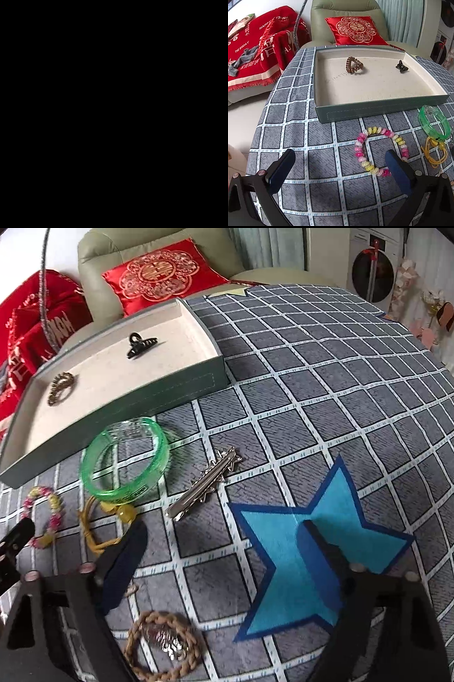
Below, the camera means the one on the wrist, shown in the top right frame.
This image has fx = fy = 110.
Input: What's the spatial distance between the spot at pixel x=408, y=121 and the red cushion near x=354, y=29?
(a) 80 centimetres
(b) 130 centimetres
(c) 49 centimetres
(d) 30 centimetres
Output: (a) 80 centimetres
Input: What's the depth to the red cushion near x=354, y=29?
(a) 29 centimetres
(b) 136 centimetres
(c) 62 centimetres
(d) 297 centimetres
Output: (c) 62 centimetres
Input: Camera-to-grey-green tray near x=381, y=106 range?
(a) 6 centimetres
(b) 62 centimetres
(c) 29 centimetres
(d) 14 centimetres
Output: (d) 14 centimetres
